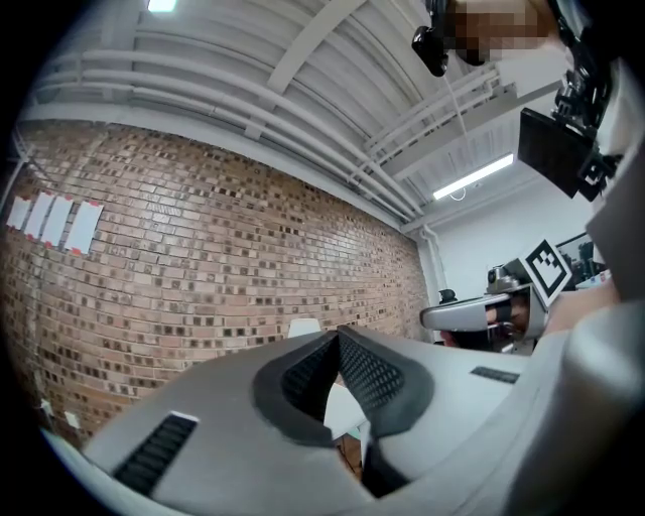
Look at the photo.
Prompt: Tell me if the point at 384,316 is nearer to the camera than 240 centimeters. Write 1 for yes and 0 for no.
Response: 1

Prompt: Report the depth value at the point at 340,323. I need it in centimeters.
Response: Depth: 118.2 centimeters.

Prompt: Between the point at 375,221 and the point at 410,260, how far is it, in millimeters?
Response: roughly 1156 millimeters

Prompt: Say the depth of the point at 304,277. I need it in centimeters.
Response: Roughly 109.8 centimeters.

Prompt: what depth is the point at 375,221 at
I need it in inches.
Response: Its depth is about 80.9 inches.

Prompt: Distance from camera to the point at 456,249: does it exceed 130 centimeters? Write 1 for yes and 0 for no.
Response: 1

